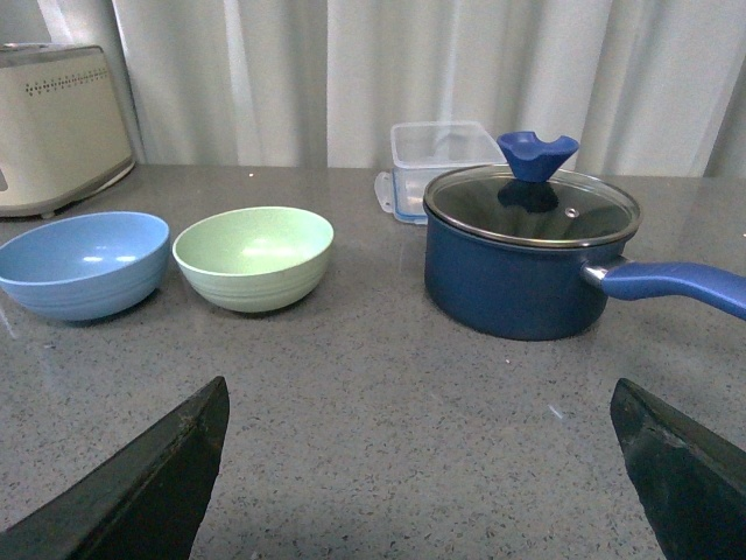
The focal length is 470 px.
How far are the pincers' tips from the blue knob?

287 mm away.

